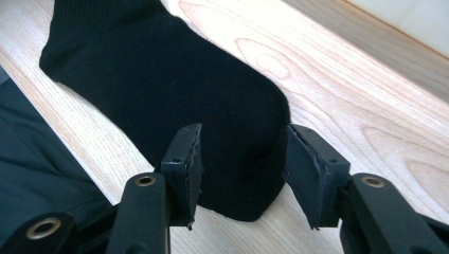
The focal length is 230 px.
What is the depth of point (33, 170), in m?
0.201
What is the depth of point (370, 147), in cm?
12.9
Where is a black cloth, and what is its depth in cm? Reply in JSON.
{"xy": [164, 83], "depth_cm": 15.3}
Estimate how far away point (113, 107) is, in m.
0.154
